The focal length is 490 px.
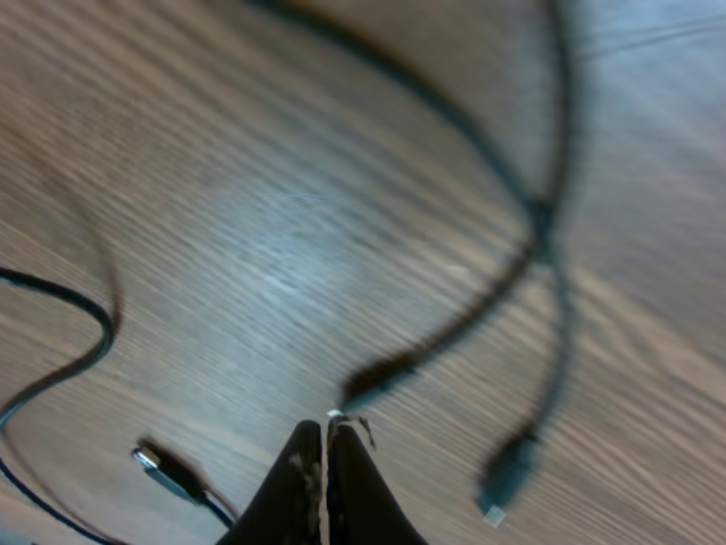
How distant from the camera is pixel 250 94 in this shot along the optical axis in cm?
13.3

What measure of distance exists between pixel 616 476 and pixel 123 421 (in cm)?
22.4

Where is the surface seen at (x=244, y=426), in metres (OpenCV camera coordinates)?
(-0.055, 0.071, 0.223)

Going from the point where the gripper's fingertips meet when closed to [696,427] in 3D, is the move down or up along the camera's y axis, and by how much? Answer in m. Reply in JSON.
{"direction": "down", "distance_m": 0.020}

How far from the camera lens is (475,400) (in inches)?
7.37

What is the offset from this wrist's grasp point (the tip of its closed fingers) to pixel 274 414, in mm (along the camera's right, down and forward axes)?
(-32, 28, 119)

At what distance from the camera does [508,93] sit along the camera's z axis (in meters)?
0.123

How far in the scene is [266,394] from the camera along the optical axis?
20.6 centimetres

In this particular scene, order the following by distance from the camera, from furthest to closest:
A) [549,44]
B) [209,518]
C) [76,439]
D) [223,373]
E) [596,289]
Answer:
[209,518] → [76,439] → [223,373] → [596,289] → [549,44]

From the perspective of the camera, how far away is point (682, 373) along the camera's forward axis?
16.4 centimetres

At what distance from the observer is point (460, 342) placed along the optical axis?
172 millimetres

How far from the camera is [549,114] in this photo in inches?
4.90

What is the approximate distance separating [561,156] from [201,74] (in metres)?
0.099

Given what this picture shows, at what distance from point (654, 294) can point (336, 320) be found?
0.099m

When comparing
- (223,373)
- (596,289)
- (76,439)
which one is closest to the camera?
(596,289)

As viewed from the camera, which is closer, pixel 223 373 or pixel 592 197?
pixel 592 197

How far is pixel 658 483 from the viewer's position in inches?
7.76

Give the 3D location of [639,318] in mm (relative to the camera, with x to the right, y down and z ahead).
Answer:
(84, 14, 155)

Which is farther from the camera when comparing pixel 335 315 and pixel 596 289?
pixel 335 315

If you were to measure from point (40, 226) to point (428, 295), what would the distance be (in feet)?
0.470

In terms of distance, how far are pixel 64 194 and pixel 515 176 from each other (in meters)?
0.147

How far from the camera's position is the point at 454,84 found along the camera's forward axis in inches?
4.87

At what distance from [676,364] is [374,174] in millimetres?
114

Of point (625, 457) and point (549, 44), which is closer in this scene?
point (549, 44)

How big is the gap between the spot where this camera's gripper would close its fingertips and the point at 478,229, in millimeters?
80

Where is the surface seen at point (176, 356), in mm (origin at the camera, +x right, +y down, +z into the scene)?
(-79, 35, 202)

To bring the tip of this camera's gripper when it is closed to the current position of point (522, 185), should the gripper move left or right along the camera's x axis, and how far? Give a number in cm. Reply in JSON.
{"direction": "right", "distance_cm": 5.0}
